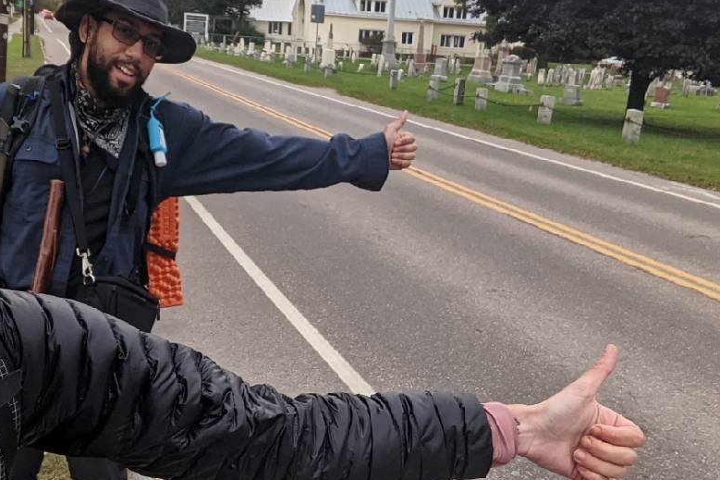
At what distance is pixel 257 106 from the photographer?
2221cm

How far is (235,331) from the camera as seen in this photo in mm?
6226

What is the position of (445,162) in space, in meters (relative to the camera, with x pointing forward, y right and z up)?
(15.03, 1.50, 1.39)

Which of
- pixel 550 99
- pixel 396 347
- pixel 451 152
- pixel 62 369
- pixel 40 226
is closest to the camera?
pixel 62 369

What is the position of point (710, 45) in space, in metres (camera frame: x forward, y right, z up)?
(23.37, 9.40, 5.27)

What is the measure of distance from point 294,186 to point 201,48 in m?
70.4

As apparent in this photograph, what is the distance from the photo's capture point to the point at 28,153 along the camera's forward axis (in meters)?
2.81

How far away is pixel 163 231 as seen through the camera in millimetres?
3209

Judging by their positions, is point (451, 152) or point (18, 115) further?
point (451, 152)

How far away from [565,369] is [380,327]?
54.8 inches

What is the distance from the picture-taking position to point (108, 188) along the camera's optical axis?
294 cm

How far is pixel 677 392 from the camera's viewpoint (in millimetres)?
5648

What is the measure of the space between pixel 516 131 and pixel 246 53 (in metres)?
45.4

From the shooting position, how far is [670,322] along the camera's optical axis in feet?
23.2

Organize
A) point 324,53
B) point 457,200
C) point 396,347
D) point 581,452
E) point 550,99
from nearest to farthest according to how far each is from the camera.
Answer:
point 581,452 → point 396,347 → point 457,200 → point 550,99 → point 324,53

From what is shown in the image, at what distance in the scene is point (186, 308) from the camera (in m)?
6.70

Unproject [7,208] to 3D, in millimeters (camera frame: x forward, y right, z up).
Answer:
(2863, -1257, 111)

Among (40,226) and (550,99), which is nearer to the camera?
(40,226)

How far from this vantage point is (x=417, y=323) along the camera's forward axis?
665cm

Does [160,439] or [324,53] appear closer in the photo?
[160,439]

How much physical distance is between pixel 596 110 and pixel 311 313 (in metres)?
25.0

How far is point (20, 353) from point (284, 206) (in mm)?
9489

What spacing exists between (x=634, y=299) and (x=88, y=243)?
19.2 feet
